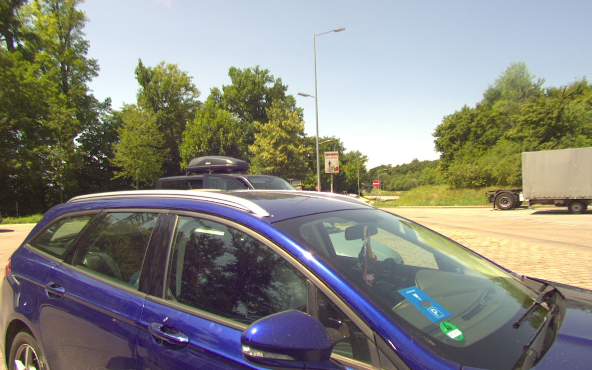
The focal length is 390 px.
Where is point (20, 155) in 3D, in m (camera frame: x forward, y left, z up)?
(23.44, 17.50, 1.82)

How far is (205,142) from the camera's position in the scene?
34.0 meters

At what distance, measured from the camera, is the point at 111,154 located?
36.2 metres

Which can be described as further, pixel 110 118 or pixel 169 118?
pixel 110 118

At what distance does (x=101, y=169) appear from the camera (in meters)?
39.1

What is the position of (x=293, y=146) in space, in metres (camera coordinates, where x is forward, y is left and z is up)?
(25.45, 0.22, 2.43)

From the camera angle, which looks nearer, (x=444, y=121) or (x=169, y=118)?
(x=169, y=118)

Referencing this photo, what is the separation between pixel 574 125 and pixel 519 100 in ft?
30.6

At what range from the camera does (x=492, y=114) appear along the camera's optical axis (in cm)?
4567

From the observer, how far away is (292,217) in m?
2.49

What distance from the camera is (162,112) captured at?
43831 mm

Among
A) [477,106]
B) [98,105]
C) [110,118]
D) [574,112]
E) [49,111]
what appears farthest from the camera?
[477,106]

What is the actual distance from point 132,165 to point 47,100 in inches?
332

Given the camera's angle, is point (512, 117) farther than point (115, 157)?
Yes

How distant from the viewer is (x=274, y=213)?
2.56 meters

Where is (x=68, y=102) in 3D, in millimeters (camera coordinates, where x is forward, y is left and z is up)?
(33006, 20055, 7082)

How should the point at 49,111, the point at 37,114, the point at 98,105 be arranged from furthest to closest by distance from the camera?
the point at 98,105 → the point at 49,111 → the point at 37,114

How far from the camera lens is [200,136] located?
34.2 meters

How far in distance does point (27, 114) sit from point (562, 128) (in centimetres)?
4354

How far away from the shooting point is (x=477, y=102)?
5223 centimetres

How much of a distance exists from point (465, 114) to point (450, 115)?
2340mm

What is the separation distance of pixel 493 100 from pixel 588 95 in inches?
423

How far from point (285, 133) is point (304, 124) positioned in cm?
132
